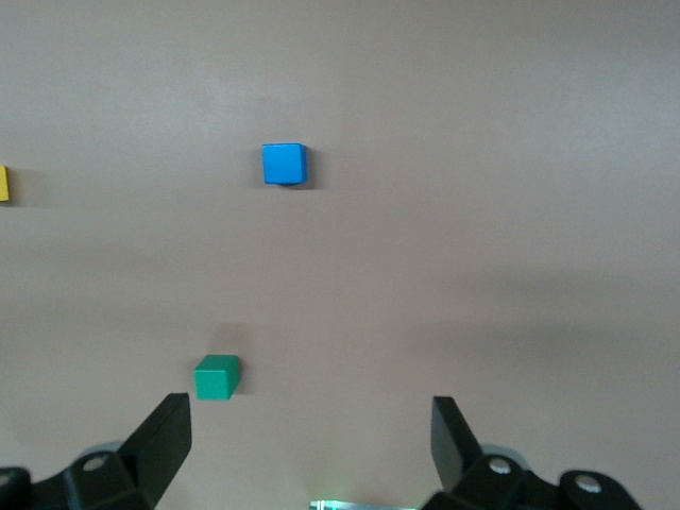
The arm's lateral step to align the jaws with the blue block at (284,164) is sixty-one millimetres left.
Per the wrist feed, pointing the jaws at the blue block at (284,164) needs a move up.
